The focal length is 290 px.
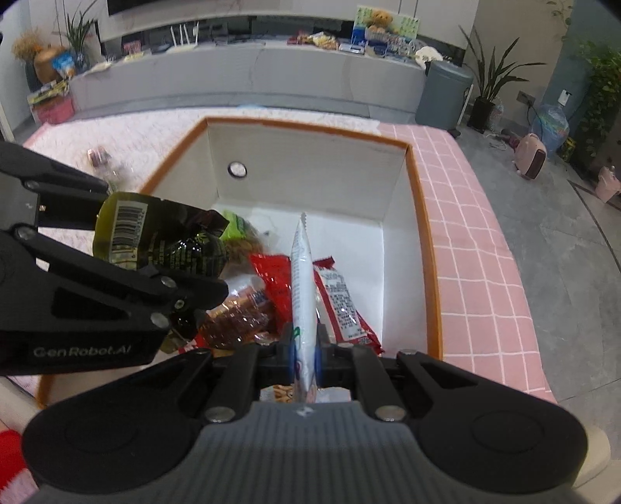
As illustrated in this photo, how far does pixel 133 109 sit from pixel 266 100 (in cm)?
88.9

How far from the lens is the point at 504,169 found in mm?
1254

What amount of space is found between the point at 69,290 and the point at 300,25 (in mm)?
1930

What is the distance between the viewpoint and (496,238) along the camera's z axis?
345 millimetres

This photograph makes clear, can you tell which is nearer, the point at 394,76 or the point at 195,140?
the point at 195,140

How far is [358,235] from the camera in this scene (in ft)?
1.055

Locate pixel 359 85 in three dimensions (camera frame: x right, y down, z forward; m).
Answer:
(0.296, -0.978, 1.397)

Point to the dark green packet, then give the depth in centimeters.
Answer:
[155, 240], 12.4 centimeters

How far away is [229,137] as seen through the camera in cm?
27.3

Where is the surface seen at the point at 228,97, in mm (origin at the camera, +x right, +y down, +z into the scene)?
(-458, -964, 1480)

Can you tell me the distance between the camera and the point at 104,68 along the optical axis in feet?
4.086

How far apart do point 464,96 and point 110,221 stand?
1621mm

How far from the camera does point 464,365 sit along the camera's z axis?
9.54 inches

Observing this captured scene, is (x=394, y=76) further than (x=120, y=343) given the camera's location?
Yes

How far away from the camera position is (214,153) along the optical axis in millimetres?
291

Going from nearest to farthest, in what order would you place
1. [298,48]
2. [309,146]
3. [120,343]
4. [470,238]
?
[120,343]
[309,146]
[470,238]
[298,48]

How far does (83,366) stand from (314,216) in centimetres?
29.3

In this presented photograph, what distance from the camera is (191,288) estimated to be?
0.454 ft
